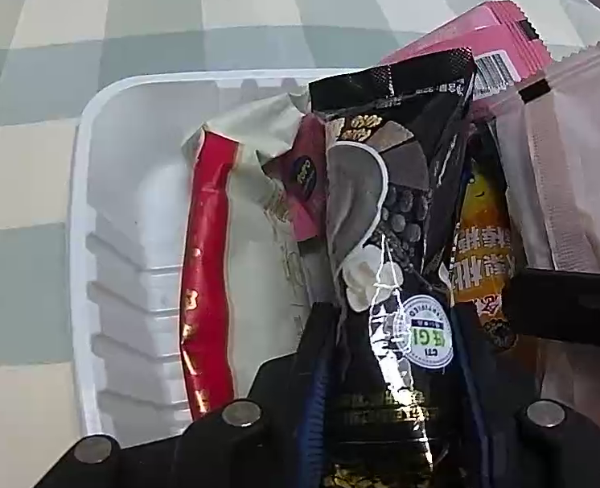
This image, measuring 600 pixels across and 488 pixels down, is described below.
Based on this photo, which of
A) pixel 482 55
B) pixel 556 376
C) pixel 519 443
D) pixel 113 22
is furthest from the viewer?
pixel 113 22

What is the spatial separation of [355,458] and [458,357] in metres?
0.03

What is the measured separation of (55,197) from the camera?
7.49 inches

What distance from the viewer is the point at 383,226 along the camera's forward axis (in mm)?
115

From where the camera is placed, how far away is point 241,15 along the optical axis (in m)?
0.26

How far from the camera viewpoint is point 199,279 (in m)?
0.16

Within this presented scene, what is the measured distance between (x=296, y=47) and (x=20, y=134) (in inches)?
5.87

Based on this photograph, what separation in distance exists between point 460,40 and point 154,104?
0.399 ft

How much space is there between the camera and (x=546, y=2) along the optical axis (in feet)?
1.09

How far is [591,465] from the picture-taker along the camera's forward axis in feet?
0.19

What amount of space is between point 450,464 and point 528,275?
0.06 metres

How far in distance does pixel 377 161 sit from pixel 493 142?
4.9 cm

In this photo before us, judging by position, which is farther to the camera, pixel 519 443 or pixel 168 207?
pixel 168 207

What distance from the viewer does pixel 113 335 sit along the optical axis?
143mm

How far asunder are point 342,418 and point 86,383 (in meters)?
0.07

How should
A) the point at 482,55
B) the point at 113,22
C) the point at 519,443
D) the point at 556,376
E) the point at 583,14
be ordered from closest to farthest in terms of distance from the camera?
1. the point at 519,443
2. the point at 556,376
3. the point at 482,55
4. the point at 113,22
5. the point at 583,14

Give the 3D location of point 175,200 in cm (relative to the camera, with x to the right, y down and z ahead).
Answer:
(-5.0, -1.7, 19.6)

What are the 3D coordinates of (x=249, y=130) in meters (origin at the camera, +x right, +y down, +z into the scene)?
(-0.018, -0.039, 0.170)

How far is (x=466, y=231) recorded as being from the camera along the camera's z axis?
147 mm

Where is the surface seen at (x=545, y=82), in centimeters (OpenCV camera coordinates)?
(7.5, -4.9, 13.3)

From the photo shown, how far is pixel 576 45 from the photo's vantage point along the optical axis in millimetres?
308

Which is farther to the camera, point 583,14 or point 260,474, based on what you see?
point 583,14
